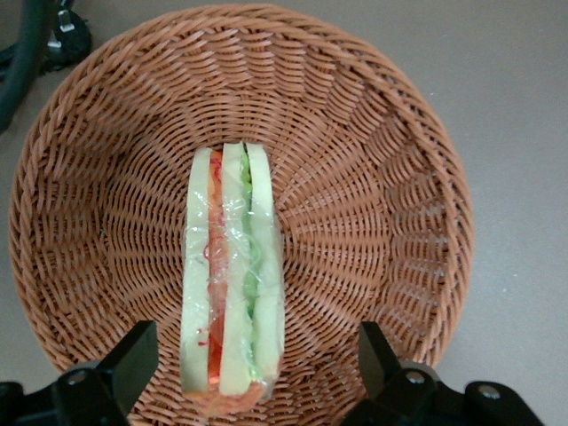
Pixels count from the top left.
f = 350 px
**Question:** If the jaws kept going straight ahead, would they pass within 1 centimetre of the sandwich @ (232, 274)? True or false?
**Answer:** false

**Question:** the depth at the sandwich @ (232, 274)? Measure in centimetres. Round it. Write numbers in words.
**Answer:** seventeen centimetres

